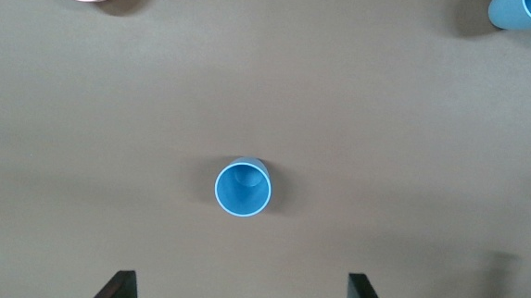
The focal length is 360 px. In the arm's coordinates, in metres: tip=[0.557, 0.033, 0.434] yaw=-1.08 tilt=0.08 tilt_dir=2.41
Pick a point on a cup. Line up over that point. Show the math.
Cup: pixel (243, 184)
Spot straight below the gripper: (279, 149)
Gap right in the image: about -0.061 m
Gap up in the image: about -0.059 m
Image right, in the arm's axes = (cos(yaw), sin(yaw)) = (cos(-1.08), sin(-1.08)) = (0.471, -0.882)
Image up, in the arm's axes = (-sin(yaw), cos(yaw)) = (0.882, 0.471)
Move = gap right * image right + gap up * image up = -0.061 * (0.471, -0.882) + (-0.059) * (0.882, 0.471) = (-0.081, 0.026) m
New position = tip + move = (0.557, 0.033) + (-0.081, 0.026) = (0.476, 0.059) m
Length of the move = sqrt((-0.081)^2 + 0.026^2) = 0.085 m
Lined up to begin with (within 0.02 m)? 0.085 >= 0.02, so no
